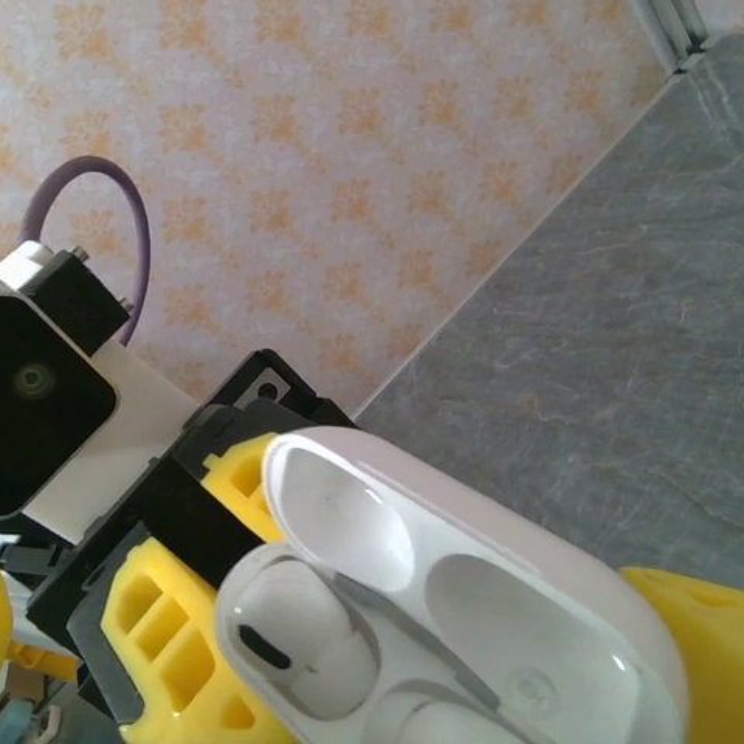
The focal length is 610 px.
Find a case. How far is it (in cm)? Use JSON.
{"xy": [481, 613], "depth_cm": 7.2}
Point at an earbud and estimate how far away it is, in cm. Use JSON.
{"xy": [299, 636], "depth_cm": 8.1}
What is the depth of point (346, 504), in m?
0.086
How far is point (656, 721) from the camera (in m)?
0.060
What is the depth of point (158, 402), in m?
0.172
